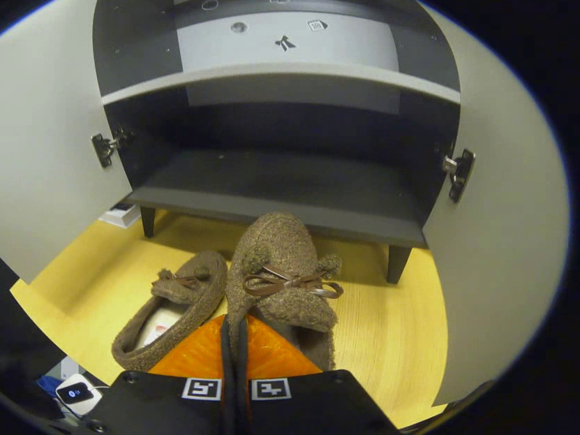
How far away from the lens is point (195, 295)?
212mm

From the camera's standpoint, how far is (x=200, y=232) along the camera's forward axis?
1.248 ft

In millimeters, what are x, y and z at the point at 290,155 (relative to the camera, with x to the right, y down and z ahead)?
(4, -138, 426)

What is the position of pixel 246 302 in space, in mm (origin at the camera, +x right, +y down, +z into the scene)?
(-26, 62, 131)

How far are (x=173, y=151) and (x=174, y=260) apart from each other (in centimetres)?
24.9

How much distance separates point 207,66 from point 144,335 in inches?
22.71

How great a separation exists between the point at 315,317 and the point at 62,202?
0.311 metres

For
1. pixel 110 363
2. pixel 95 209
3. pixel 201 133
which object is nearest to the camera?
pixel 110 363

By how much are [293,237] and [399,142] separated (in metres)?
0.387

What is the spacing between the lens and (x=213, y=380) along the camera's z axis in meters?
0.060

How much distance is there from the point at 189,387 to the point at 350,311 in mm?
269

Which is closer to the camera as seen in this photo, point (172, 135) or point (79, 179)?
point (79, 179)

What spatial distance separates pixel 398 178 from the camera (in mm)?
371

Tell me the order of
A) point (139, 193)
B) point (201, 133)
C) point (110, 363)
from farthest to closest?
point (201, 133)
point (139, 193)
point (110, 363)

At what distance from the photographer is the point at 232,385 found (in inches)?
2.47

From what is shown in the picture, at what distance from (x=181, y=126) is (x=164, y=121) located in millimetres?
59

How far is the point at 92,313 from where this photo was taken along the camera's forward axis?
20.2 centimetres

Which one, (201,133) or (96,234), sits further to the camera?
(201,133)

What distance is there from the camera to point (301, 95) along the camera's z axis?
38.9cm

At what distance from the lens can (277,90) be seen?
0.384 meters

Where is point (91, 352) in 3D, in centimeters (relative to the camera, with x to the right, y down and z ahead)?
(-24.7, 21.1, 15.1)

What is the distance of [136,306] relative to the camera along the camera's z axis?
235 mm

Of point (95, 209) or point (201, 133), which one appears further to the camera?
point (201, 133)
